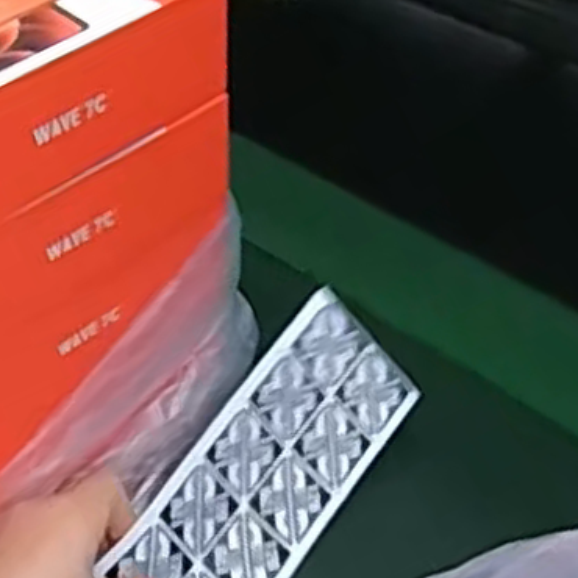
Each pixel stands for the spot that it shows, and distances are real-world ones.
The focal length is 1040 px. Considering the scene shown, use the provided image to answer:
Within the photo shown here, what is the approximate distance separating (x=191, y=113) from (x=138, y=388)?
0.143 metres

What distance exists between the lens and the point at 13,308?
41.7cm

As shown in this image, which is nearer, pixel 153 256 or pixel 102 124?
pixel 102 124

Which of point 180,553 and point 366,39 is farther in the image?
point 366,39

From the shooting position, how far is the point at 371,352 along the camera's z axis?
57.9 centimetres

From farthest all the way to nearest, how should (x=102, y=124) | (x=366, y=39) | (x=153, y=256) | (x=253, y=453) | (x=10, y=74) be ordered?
(x=366, y=39)
(x=253, y=453)
(x=153, y=256)
(x=102, y=124)
(x=10, y=74)

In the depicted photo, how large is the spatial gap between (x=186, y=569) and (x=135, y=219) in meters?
0.183

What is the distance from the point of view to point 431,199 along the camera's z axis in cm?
123.7

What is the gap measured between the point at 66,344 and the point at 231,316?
0.122 meters

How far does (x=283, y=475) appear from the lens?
550 millimetres

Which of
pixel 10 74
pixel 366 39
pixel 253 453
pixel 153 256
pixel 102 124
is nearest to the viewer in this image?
pixel 10 74

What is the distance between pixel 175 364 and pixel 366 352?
0.113 meters

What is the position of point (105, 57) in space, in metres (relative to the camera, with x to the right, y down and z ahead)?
(-0.069, -0.088, 0.385)

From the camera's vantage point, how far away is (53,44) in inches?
14.77

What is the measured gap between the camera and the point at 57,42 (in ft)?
1.234

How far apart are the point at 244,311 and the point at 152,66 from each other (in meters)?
0.200

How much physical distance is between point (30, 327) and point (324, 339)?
0.186 meters

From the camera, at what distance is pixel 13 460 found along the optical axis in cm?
45.8

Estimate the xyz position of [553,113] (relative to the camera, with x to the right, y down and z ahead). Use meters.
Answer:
(0.285, -0.191, 1.146)

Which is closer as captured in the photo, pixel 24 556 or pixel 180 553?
pixel 24 556

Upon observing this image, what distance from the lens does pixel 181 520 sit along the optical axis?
515 millimetres

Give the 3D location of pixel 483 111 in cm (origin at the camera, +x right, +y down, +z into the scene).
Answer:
(21.8, -20.0, 118.5)

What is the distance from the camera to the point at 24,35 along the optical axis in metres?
0.379
